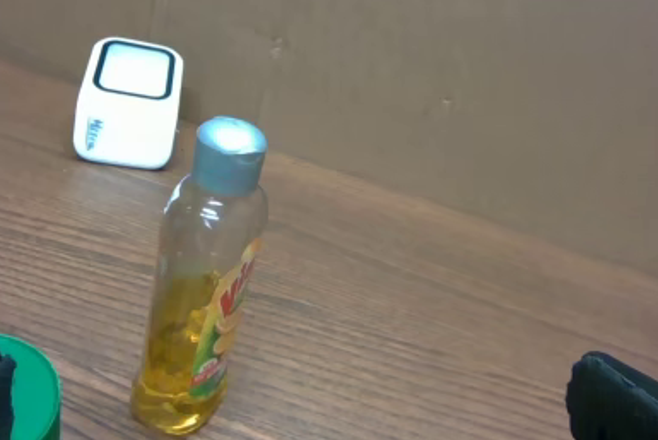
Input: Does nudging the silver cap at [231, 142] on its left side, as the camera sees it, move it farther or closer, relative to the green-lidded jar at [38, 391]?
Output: farther
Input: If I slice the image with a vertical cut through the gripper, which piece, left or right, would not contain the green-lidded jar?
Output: right
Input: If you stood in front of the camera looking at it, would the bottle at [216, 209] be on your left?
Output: no
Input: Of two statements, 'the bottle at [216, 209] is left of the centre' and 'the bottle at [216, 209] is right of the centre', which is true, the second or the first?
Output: the first
